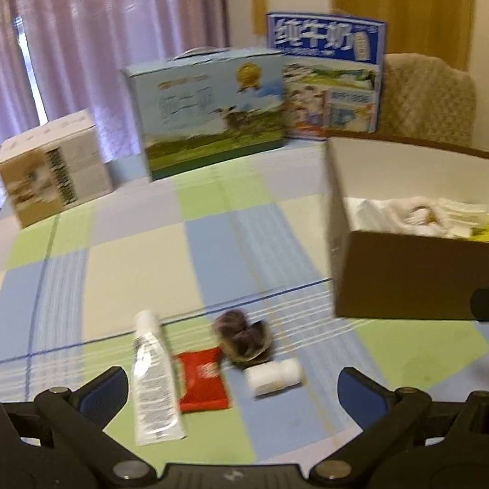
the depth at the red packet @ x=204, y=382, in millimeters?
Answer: 306 mm.
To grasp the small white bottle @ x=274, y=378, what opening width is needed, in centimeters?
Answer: 2.8 cm.
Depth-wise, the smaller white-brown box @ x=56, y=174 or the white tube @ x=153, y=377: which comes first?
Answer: The white tube.
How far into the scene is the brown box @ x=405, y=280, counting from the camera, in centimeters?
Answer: 31.3 cm.
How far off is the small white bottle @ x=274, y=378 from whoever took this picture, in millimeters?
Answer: 300 mm.
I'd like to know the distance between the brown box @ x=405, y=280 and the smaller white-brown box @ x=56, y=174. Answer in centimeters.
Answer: 53.1 cm.
